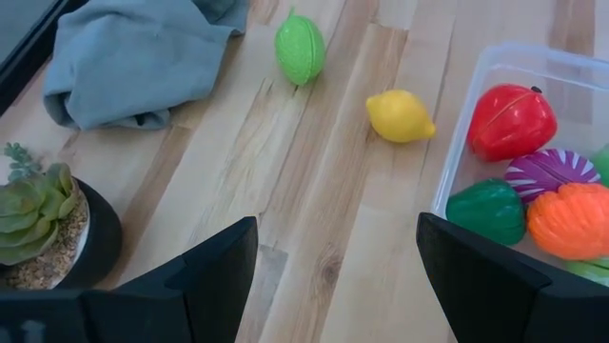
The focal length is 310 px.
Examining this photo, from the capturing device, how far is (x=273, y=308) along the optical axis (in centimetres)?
23.9

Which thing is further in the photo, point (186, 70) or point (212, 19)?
point (212, 19)

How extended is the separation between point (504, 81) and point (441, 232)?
10.92 inches

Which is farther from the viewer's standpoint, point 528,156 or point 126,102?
point 126,102

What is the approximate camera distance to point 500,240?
0.683 feet

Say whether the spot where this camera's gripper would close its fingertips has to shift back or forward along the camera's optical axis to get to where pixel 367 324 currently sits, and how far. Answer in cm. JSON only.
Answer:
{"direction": "forward", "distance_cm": 11.9}

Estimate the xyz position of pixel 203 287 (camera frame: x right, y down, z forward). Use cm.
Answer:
(-2.2, 2.4, 6.6)

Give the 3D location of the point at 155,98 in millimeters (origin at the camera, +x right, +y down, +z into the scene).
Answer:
(-140, -70, 282)

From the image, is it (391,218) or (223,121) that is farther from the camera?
(223,121)

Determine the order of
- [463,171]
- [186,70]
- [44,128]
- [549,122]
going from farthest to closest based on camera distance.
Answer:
[44,128], [186,70], [463,171], [549,122]

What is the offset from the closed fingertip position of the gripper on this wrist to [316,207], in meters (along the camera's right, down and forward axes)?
(-0.003, 0.009, 0.157)

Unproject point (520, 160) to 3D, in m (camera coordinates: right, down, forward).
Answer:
(0.159, -0.011, 0.228)

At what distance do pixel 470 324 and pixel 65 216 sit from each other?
0.248m

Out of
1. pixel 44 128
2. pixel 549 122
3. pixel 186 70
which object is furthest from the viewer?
pixel 44 128

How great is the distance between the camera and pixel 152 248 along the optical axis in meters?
0.266

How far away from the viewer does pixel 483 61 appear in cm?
22.9

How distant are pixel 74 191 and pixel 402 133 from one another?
0.249 metres

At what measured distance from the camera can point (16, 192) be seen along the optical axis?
8.16 inches

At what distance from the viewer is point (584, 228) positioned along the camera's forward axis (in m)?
0.180

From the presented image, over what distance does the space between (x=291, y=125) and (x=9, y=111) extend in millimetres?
318

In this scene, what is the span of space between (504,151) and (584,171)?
0.160 feet

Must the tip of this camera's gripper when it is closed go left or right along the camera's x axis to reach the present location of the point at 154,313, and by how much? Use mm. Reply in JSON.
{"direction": "left", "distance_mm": 35}

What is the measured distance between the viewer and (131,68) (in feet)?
0.929

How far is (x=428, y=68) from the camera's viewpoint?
1.015 ft

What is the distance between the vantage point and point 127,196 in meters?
0.287

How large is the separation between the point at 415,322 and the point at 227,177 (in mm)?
195

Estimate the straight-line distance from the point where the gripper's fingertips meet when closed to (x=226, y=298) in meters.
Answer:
0.046
